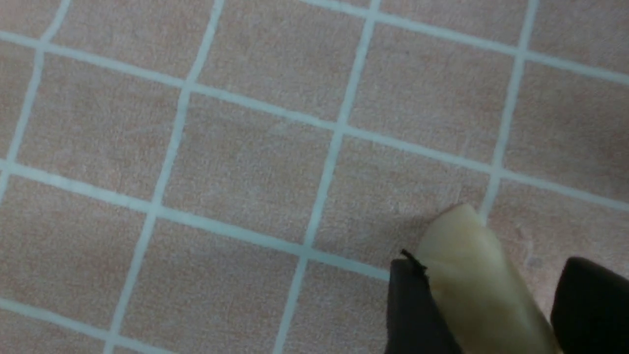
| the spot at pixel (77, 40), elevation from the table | 0 millimetres |
